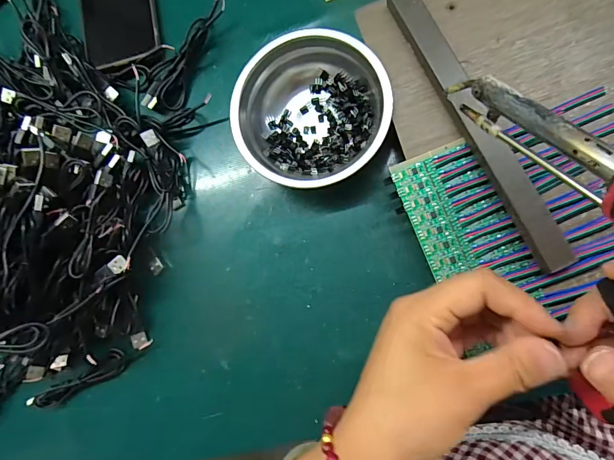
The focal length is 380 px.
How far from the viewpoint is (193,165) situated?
38.1 centimetres

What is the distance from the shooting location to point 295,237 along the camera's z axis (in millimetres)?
337

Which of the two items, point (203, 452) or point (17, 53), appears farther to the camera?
point (17, 53)

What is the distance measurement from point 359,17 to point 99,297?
323 millimetres

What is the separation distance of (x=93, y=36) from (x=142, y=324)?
11.34 inches

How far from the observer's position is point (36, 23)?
380 millimetres

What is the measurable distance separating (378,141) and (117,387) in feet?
1.03

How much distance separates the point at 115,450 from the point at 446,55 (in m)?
0.43

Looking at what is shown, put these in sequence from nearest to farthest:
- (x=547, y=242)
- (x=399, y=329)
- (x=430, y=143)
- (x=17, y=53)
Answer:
(x=399, y=329) < (x=547, y=242) < (x=430, y=143) < (x=17, y=53)

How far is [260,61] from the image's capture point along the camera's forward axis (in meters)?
0.31

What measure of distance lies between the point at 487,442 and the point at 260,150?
0.33m

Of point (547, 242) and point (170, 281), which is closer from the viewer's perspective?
point (547, 242)

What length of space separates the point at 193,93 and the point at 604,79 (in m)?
0.34

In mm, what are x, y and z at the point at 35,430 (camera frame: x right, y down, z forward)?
(-252, 188, 375)

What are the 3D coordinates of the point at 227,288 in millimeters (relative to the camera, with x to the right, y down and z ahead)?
(-69, 52, 344)

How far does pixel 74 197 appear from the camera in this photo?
34.1 cm

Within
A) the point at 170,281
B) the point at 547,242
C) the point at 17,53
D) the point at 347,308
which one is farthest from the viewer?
the point at 17,53

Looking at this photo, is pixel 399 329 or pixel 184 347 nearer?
pixel 399 329

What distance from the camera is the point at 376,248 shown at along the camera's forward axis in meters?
0.32

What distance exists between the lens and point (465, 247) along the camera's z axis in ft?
0.89

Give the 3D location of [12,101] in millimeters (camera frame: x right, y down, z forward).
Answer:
(-265, -117, 365)

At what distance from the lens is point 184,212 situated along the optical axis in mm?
374

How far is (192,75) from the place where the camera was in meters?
0.37
